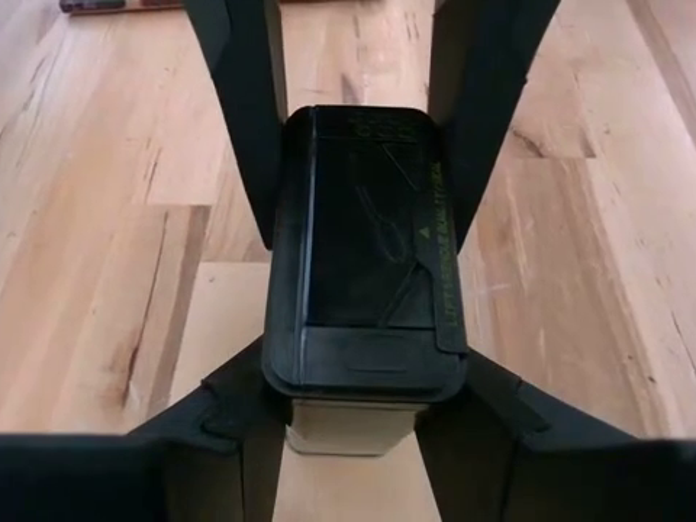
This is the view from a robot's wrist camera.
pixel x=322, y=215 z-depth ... 80 mm
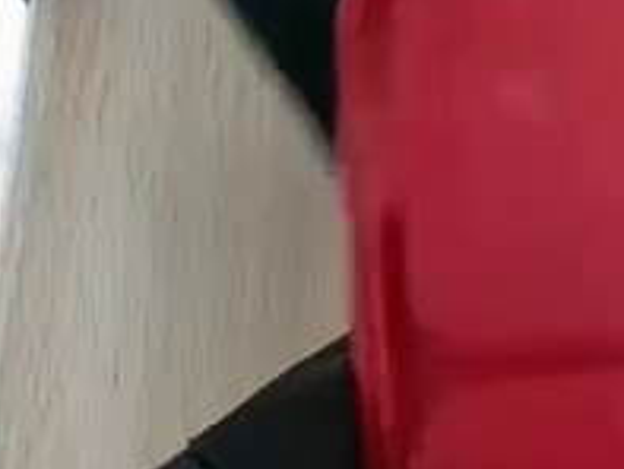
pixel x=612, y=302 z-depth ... 78 mm
